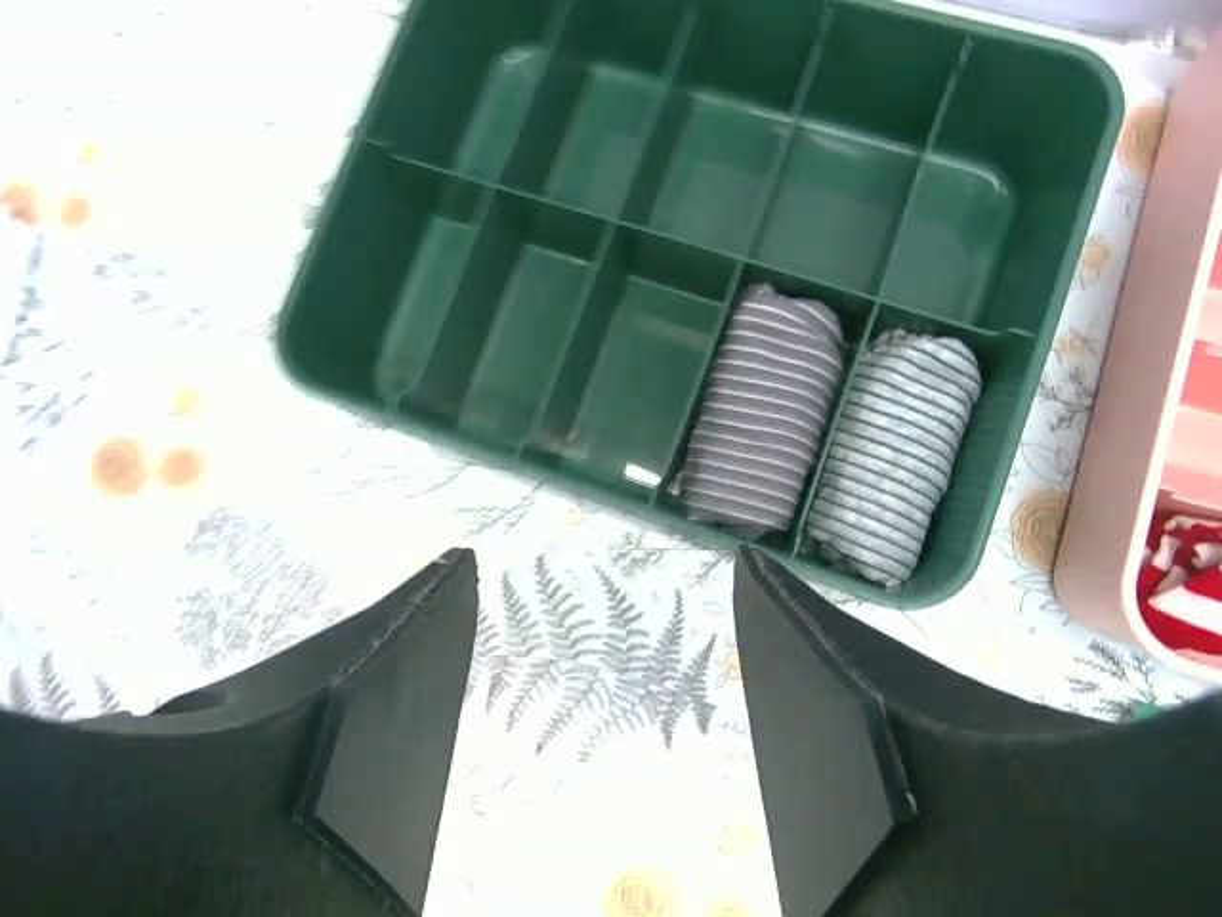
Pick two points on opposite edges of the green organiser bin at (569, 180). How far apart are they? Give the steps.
Actual size ≈ 30.4 cm
Edges: (363, 120), (1046, 348)
Apparent size = √((1046 − 363)² + (348 − 120)²) = 720 px
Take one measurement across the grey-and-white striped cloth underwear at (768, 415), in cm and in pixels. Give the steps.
Actual size ≈ 5.3 cm
Edges: (705, 394), (822, 433)
Apparent size = √((822 − 705)² + (433 − 394)²) = 123 px
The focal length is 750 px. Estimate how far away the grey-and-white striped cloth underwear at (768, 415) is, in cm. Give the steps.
Depth = focal length × actual size / apparent size = 750 × 5.3 / 123 = 32.3 cm
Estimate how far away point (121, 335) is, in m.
0.432
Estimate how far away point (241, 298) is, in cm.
42.4
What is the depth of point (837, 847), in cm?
8.2
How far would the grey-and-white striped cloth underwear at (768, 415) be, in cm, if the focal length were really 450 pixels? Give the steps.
Depth = focal length × actual size / apparent size = 450 × 5.3 / 123 = 19.4 cm
